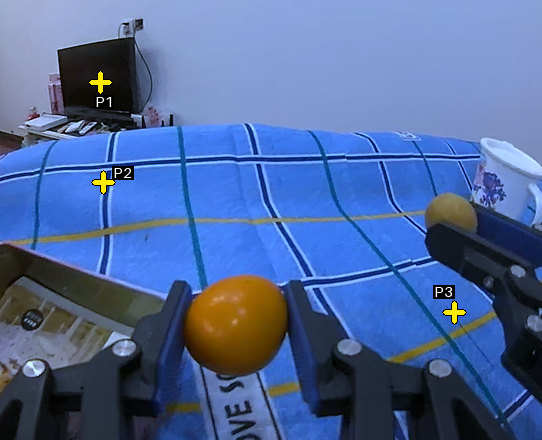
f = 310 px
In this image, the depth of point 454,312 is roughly 21cm.
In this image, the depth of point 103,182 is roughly 27cm.
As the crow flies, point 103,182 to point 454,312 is 34cm.
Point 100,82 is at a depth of 150cm.
